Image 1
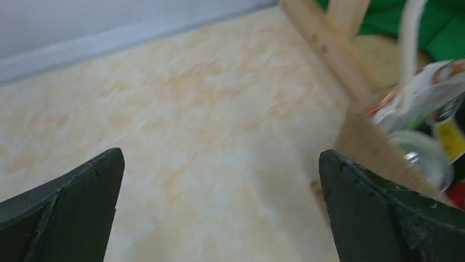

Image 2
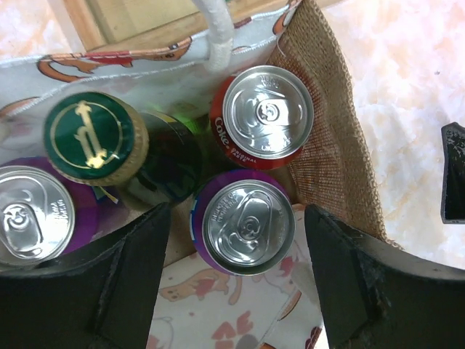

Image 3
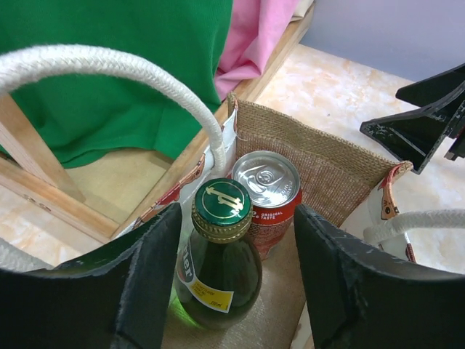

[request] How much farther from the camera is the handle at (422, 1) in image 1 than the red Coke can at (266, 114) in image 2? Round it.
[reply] 2 in
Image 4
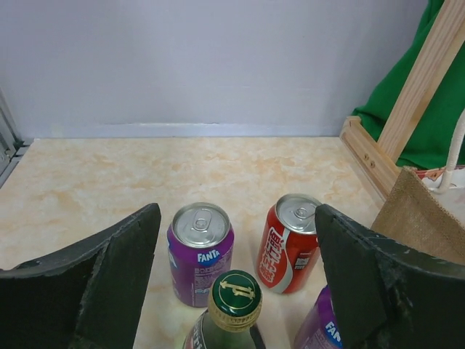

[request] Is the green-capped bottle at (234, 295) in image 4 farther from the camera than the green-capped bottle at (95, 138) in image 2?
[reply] yep
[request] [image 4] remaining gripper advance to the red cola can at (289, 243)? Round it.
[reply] roughly 2 in
